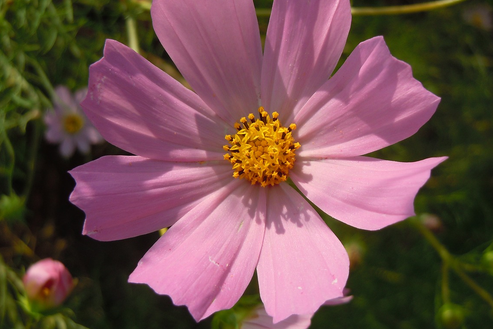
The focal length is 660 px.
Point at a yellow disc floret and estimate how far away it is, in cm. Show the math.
Location: (262, 149)
Edges: (258, 109), (265, 185)
Size in pixels = √((265 − 258)² + (185 − 109)²) = 76 px
True size ≈ 1.6 cm
Depth = focal length × true size / size in pixels = 660 × 1.6 / 76 = 13.9 cm
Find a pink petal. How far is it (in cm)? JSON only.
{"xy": [212, 33], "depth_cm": 13.2}
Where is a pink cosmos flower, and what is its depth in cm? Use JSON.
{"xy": [249, 140], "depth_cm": 13.7}
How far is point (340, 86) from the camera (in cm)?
13.0
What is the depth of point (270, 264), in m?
0.127
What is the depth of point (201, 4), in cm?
12.8
